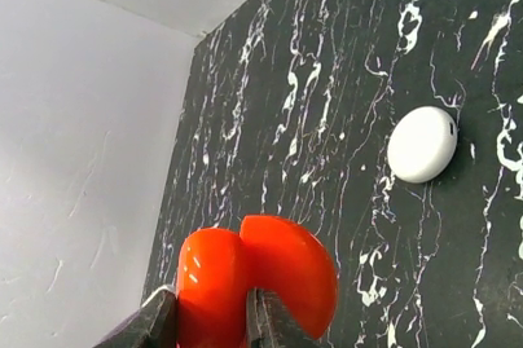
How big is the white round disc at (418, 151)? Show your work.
Actual size ~ 4.9 cm
Opposite edges: (404, 180), (440, 109)
Size in the image = sqrt((440 - 404)**2 + (180 - 109)**2) = 80 px
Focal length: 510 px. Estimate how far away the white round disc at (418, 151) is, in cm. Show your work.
Depth = focal length * actual size / size in the image = 510 * 4.9 / 80 = 31.2 cm
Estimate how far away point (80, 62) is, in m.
0.843
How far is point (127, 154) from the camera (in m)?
0.877
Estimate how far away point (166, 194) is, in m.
0.867
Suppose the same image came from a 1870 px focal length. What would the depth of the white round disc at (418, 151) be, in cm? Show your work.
Depth = focal length * actual size / size in the image = 1870 * 4.9 / 80 = 114.5 cm
